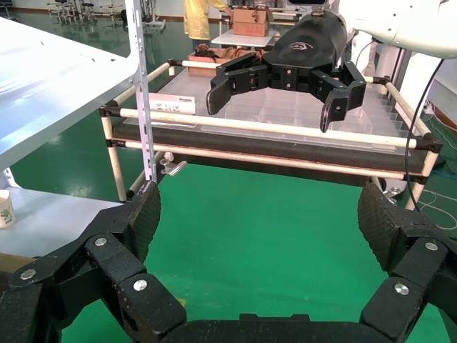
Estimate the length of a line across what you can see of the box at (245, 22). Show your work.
True size ≈ 39.8 cm
Edges: (232, 21), (269, 24)
Size in the image = √((269 - 232)² + (24 - 21)²) = 37 px
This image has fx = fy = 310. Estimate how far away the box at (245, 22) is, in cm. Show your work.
Depth = focal length · true size / size in the image = 310 · 39.8 / 37 = 333.5 cm
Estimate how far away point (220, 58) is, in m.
1.673
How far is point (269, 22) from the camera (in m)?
3.507
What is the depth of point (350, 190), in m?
0.796
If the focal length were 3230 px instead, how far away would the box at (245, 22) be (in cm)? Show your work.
Depth = focal length · true size / size in the image = 3230 · 39.8 / 37 = 3474.4 cm
